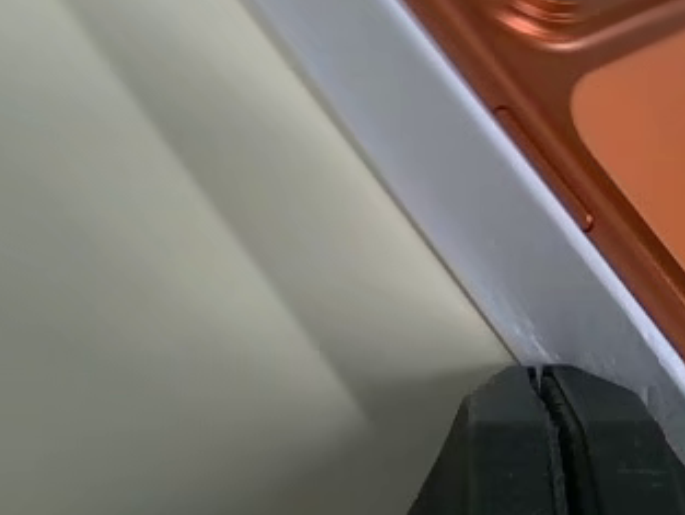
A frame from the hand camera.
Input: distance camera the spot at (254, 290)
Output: Approximately 9.9 cm.
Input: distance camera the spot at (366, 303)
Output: The spot at (366, 303) sits about 10.4 cm away.
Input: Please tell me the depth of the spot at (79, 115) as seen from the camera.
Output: Estimated at 10.2 cm.
